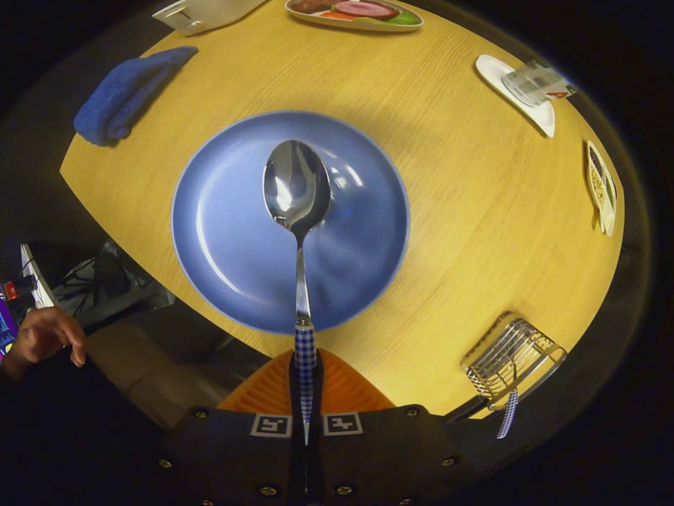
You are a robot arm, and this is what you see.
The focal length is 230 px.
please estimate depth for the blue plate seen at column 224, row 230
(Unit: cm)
19.6 cm

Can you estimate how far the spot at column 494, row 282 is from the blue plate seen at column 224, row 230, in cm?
28.1 cm

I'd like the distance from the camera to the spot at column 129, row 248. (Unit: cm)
21.2 cm

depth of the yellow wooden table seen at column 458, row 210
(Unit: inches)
7.8 in

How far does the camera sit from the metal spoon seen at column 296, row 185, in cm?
14.6 cm

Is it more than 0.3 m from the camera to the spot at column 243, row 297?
No

